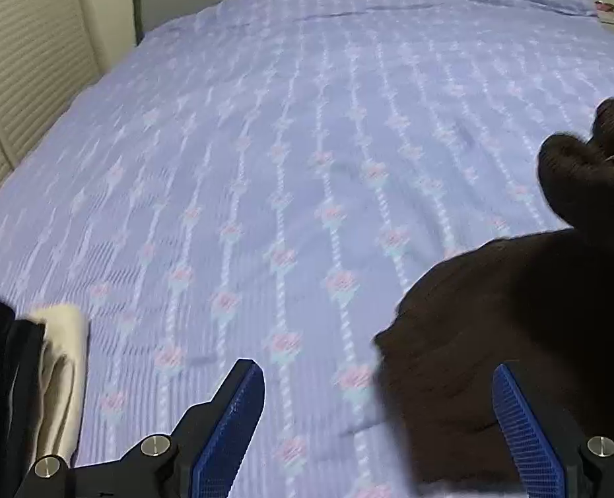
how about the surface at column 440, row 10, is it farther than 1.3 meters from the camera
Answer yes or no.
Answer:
no
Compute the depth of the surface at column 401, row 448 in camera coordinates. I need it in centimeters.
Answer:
It's 22.8 centimeters away.
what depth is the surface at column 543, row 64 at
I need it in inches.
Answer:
That's 22.9 inches.
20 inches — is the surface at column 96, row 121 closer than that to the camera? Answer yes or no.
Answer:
no
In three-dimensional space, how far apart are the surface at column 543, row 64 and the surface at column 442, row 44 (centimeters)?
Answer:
It comes to 19.6 centimeters.
